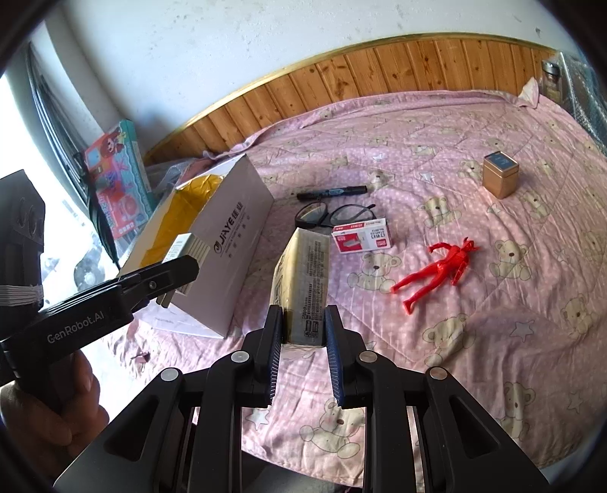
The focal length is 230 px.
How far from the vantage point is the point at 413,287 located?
0.766ft

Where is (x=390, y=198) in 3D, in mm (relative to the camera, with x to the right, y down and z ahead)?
(141, -83, 341)

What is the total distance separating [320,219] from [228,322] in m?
0.197

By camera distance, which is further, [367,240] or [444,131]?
[444,131]

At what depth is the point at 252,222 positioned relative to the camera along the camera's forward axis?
1.299ft

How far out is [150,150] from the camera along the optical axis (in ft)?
3.021

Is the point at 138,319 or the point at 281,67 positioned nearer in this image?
the point at 138,319

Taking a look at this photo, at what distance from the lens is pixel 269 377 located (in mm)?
73

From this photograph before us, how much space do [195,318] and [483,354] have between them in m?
0.317

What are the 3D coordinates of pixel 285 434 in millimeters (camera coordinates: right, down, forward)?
(-15, 180, 179)

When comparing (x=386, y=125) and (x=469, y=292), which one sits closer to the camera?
(x=469, y=292)

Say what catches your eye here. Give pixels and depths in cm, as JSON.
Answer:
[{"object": "cream tissue pack", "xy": [304, 281], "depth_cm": 12.9}]

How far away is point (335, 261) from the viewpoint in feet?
1.007

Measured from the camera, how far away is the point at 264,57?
1.768ft

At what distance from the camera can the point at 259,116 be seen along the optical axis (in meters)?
0.716

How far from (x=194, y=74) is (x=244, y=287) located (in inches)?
31.50

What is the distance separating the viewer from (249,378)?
0.072 metres

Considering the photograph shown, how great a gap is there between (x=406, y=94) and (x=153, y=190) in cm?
100.6
